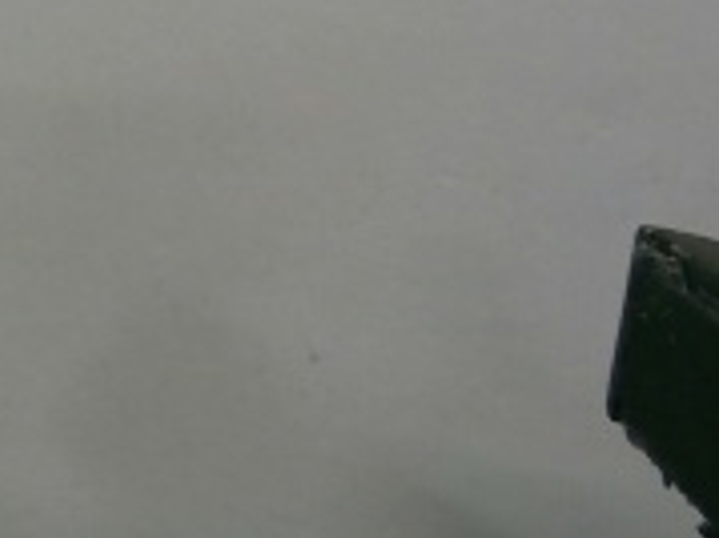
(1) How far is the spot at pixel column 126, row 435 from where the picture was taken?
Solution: ~12.6 cm.
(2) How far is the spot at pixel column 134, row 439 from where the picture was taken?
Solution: ~12.6 cm.
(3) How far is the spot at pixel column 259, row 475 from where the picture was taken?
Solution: ~12.7 cm.
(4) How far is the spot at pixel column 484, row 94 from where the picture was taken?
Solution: ~17.4 cm.
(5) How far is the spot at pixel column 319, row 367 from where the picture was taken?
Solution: ~13.8 cm.
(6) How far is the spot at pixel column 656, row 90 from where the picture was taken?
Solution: ~18.2 cm.
